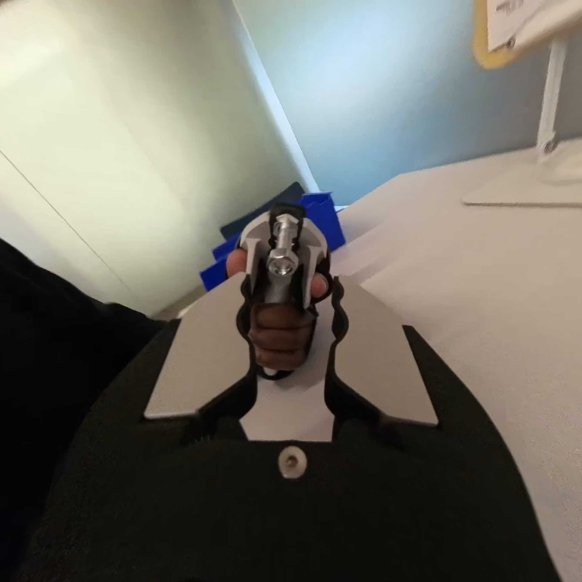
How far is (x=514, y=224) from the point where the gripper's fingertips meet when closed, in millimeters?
286

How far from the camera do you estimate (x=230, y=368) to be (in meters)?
0.072

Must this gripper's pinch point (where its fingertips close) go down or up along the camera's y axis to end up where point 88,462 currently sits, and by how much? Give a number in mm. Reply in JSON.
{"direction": "down", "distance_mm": 47}

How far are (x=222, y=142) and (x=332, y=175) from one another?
0.584 metres

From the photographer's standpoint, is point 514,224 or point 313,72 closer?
point 514,224

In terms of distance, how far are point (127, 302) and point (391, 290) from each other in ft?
4.654

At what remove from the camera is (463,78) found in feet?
1.492

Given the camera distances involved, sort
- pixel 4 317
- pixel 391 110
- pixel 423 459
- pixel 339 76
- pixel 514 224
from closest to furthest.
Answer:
pixel 423 459, pixel 4 317, pixel 514 224, pixel 391 110, pixel 339 76

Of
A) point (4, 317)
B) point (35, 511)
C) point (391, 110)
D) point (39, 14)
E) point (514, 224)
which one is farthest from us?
point (39, 14)

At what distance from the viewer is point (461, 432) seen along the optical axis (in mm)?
57

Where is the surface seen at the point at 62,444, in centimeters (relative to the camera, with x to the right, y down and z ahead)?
(-21.0, 14.1, 22.5)

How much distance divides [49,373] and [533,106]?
29.52 inches

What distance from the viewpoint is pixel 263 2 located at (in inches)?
34.19

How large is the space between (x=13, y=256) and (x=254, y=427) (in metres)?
0.337

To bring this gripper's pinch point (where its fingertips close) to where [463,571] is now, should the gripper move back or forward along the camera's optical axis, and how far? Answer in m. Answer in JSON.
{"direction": "back", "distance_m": 0.106}

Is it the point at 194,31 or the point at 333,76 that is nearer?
the point at 333,76

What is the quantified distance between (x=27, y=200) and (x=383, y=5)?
4.842ft

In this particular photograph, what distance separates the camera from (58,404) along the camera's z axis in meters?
0.237

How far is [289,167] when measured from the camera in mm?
1353

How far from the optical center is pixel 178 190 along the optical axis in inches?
48.47

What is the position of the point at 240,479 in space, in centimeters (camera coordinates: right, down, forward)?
(-1.0, 3.5, 4.6)

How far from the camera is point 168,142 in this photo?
116.1 cm

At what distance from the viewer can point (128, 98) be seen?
1.073 meters

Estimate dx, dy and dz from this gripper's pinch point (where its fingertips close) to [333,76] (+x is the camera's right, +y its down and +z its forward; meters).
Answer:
(0.133, -0.660, 0.620)

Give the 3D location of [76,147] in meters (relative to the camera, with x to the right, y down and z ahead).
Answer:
(-0.941, -0.629, 1.070)

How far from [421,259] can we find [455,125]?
1.374 ft

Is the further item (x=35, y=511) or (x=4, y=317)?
(x=4, y=317)
